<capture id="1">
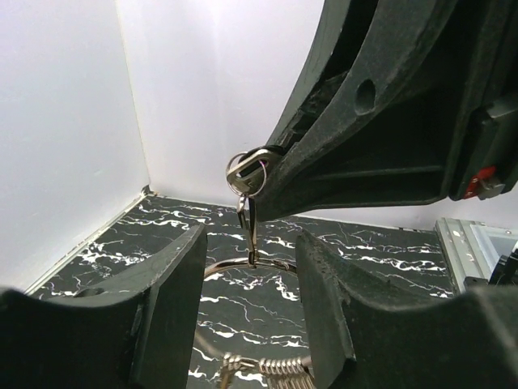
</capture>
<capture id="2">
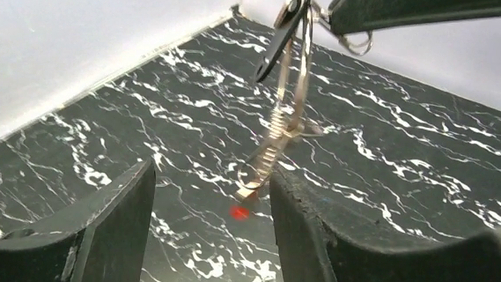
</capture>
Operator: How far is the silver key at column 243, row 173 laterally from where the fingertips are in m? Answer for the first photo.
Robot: left: 0.002 m
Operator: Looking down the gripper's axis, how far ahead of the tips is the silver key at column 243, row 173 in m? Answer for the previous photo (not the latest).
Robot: around 0.009 m
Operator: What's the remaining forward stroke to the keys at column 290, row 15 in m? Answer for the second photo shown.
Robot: around 0.063 m
